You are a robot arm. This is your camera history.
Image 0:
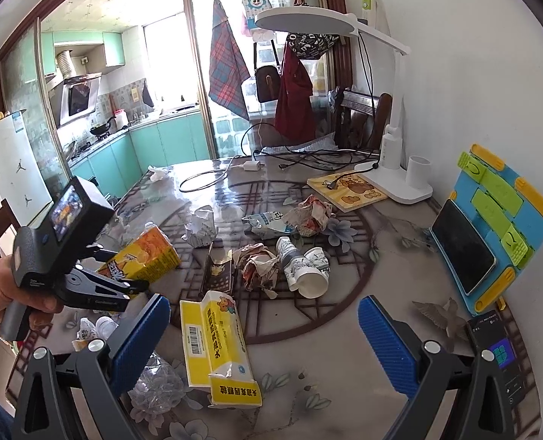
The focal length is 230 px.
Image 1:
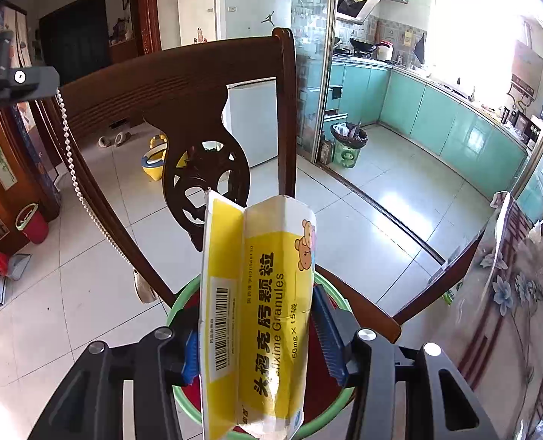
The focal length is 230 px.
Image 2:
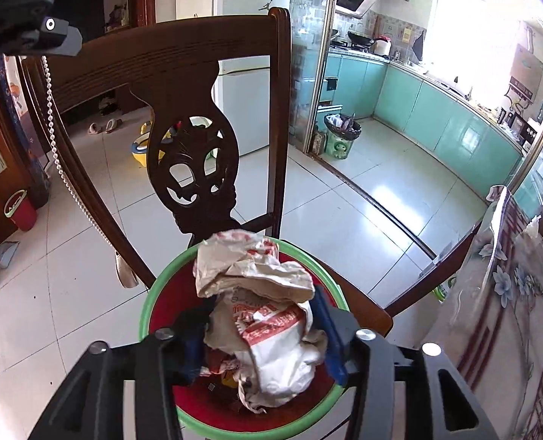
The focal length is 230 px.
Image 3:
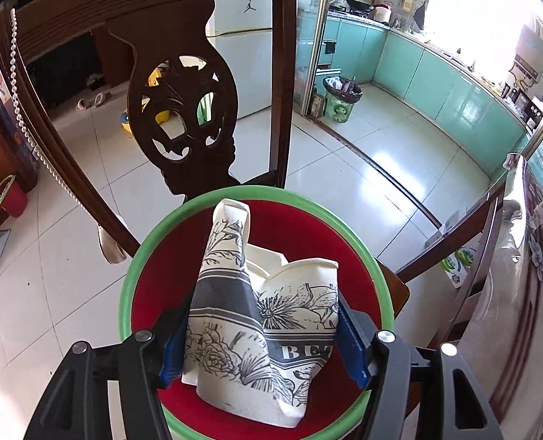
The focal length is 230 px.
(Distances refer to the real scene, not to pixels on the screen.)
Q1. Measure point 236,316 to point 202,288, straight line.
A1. approx. 1.8 centimetres

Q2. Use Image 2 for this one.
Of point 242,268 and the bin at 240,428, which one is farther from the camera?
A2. the bin at 240,428

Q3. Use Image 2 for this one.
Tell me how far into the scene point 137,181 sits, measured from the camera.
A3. approx. 136.6 centimetres

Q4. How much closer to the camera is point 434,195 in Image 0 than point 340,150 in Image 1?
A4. 112.3 centimetres

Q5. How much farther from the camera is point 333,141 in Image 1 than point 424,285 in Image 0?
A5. 133.3 centimetres

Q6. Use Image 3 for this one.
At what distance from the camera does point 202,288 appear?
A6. approx. 8.2 centimetres

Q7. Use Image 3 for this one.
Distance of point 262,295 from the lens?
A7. approx. 10.7 centimetres

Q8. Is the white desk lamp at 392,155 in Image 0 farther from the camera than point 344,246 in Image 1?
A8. no

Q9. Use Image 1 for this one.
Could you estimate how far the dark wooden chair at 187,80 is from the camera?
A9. approx. 27.8 centimetres

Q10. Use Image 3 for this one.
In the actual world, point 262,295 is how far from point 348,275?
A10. approx. 14.4 centimetres

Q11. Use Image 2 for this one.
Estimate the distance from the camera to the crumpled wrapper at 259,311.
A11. approx. 9.2 centimetres

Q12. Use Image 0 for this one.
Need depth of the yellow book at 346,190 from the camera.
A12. approx. 51.8 centimetres

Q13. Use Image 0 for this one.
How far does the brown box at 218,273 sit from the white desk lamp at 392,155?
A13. approx. 51.2 centimetres

